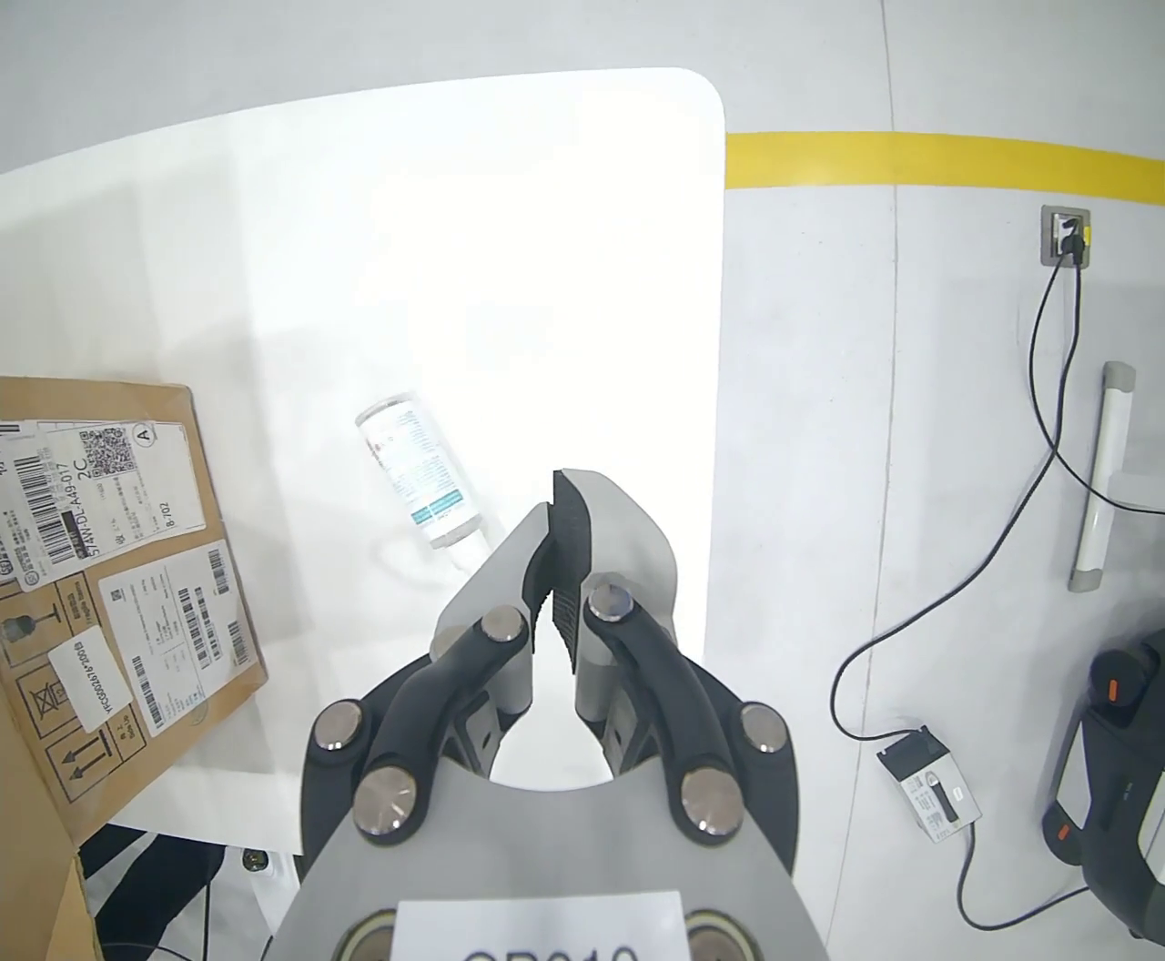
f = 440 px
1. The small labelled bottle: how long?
11.1 cm
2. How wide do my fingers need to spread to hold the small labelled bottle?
4.7 cm
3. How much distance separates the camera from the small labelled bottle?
30.6 cm
